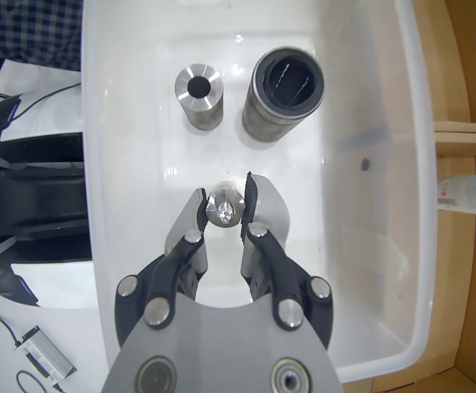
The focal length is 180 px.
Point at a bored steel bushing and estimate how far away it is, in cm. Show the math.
Location: (199, 97)
Opposite edges: (176, 97), (222, 97)
Span in the image = 222 - 176 = 46 px
Actual span ≈ 3.6 cm
Distance = focal length · actual span / span in the image = 180 · 3.6 / 46 = 14.1 cm
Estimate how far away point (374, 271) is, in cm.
13.5
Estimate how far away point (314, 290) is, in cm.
6.8
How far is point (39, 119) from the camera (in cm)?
39.9
